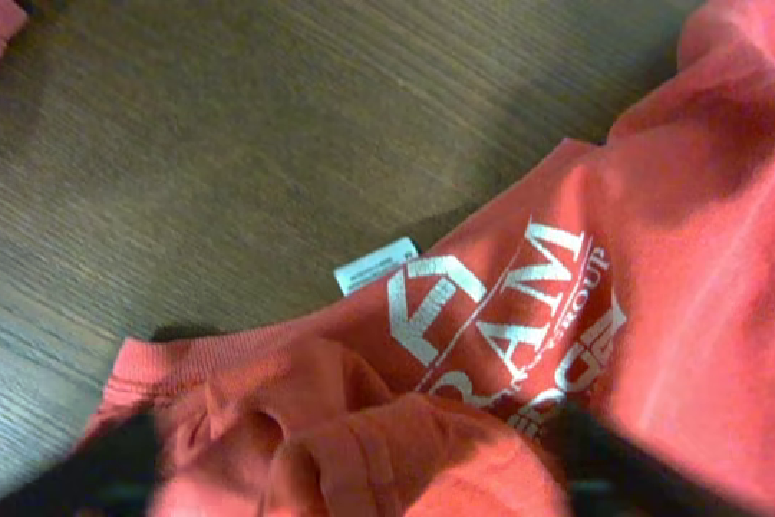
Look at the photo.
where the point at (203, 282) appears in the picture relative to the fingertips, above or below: above
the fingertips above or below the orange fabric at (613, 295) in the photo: below
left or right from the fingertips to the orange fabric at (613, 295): right
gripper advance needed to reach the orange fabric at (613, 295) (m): 0.059
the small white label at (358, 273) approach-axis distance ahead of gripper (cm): 9.2
